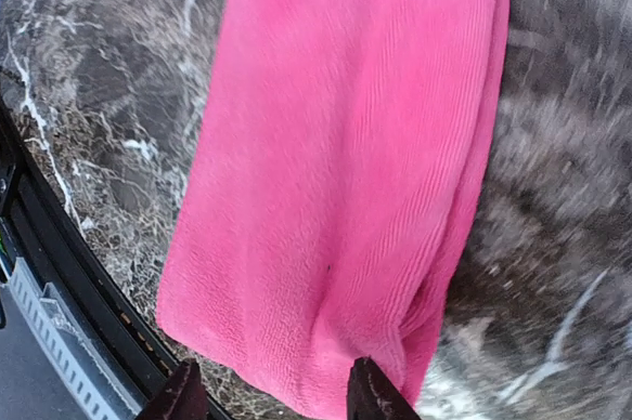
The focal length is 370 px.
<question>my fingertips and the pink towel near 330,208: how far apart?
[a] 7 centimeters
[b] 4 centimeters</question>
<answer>[a] 7 centimeters</answer>
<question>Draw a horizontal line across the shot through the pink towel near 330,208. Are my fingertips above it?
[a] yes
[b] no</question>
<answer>[b] no</answer>
